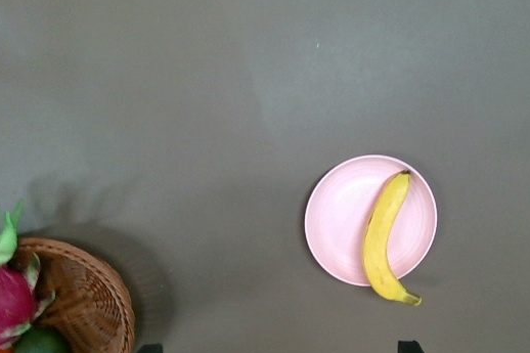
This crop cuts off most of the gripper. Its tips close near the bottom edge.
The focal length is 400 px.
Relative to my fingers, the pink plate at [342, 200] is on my right.
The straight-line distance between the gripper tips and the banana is 42 cm.
